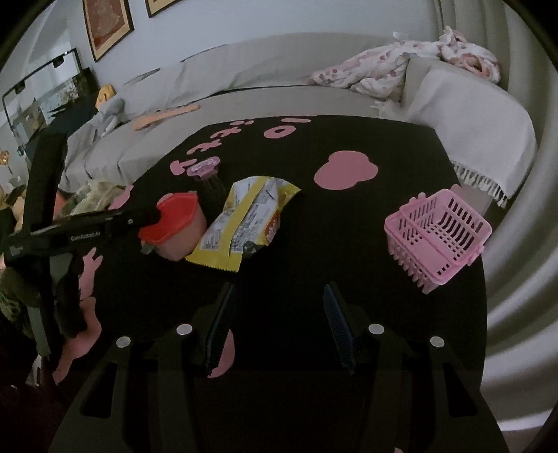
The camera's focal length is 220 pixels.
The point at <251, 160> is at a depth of 0.294 m.
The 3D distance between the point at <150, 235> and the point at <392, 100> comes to 0.780 m.
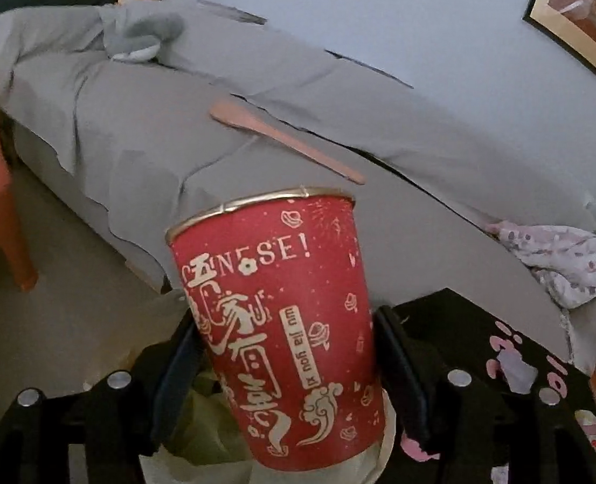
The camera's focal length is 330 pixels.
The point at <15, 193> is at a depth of 0.877 m.
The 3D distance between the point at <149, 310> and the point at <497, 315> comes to 0.632 m.
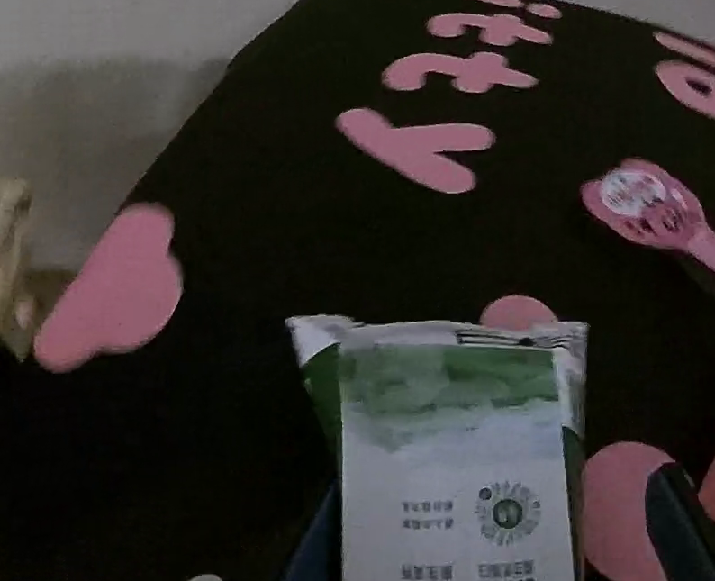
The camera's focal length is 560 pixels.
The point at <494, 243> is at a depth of 0.196 m.
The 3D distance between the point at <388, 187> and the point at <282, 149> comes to 0.053 m.
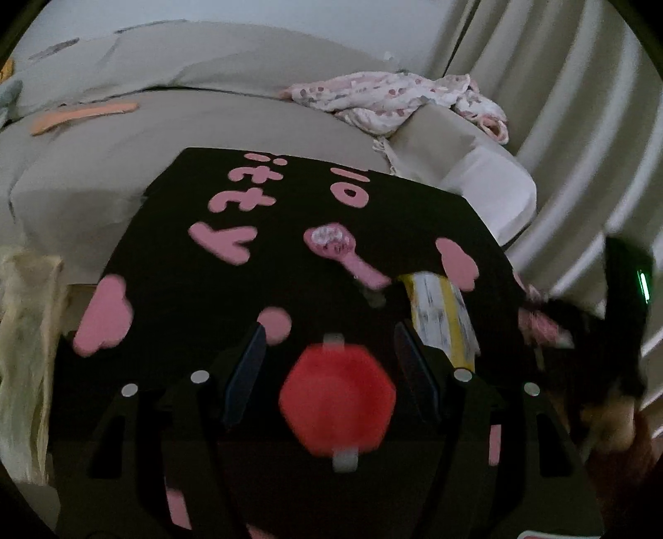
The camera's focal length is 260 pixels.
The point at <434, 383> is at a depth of 0.071 m.
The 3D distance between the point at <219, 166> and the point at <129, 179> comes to 0.193 m.
